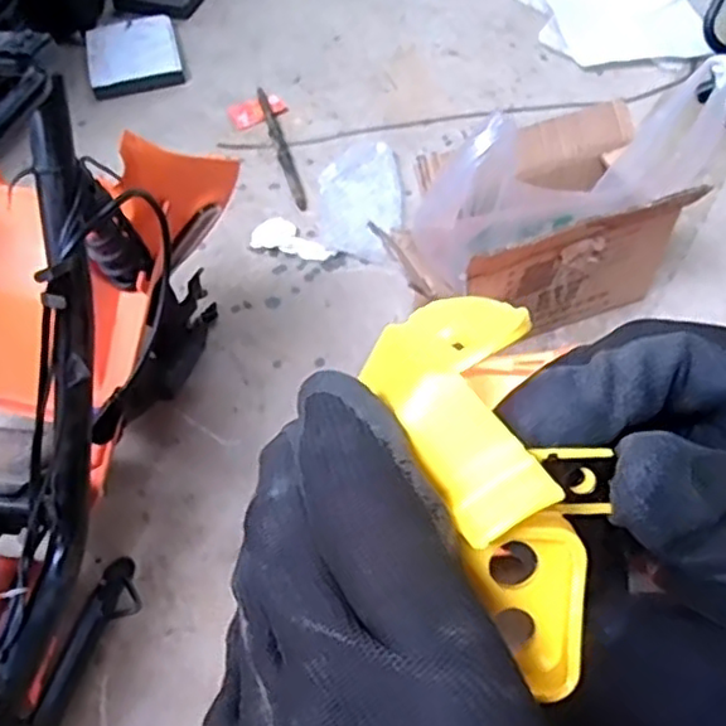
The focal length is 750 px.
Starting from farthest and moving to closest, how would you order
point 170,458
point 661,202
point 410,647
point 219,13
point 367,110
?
point 219,13
point 367,110
point 170,458
point 661,202
point 410,647

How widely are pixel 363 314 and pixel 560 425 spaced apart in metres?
0.825

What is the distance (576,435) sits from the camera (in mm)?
171

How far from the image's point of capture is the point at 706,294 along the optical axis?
997 millimetres

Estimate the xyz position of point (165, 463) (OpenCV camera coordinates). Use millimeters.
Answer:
(-225, 114, 855)

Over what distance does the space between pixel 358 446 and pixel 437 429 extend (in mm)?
19

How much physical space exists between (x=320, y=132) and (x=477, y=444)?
3.697ft

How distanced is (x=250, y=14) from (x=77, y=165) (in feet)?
3.337

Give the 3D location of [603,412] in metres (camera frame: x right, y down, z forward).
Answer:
(0.055, 0.011, 0.172)

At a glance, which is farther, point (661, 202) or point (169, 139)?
point (169, 139)

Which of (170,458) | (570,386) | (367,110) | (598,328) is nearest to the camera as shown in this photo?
(570,386)

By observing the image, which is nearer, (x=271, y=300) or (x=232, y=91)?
(x=271, y=300)

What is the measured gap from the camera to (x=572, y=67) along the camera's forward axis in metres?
1.296

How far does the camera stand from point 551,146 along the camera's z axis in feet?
2.872

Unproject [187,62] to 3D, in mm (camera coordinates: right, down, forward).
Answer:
(-315, -539, 1344)

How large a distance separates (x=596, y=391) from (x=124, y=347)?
2.102ft

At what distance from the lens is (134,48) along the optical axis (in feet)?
4.376

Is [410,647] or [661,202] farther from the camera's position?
[661,202]

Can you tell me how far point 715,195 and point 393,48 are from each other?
62.0cm

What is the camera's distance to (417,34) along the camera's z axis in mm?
1388

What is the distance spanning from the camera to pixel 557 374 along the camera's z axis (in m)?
0.177

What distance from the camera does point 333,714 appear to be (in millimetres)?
137

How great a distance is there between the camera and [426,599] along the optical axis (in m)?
0.140
